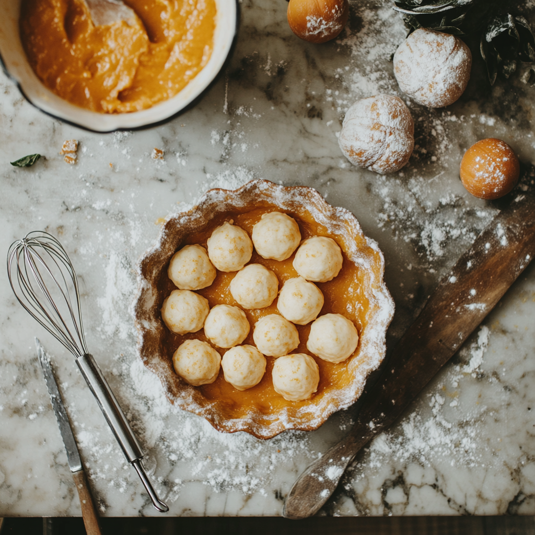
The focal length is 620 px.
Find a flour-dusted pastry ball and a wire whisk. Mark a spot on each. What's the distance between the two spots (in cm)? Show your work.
Flour-dusted pastry ball: pixel (432, 67), depth ~ 56.8 cm
Wire whisk: pixel (65, 323), depth ~ 60.7 cm
Difference in the image plane ~ 42.2 cm
Depth difference = 60.7 - 56.8 = 3.9 cm
Straight-line distance = sqrt(difference in the image plane**2 + depth difference**2) = sqrt(42.2**2 + 3.9**2) = 42.4 cm
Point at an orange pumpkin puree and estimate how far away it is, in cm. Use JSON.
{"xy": [219, 293], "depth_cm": 59.9}
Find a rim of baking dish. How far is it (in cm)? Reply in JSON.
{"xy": [198, 222], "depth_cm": 56.8}
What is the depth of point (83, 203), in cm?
61.0
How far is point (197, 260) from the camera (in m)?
0.568
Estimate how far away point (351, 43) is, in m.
0.607
